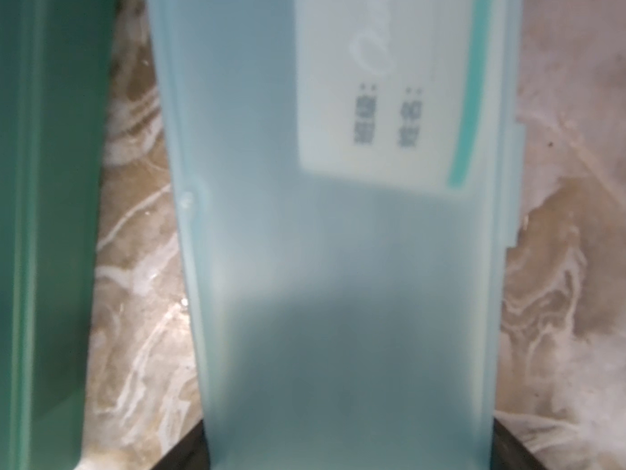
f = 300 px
Q1. Current distance from fingertips to the green case seen at column 16, row 47?
A1. Distance is 11.3cm.

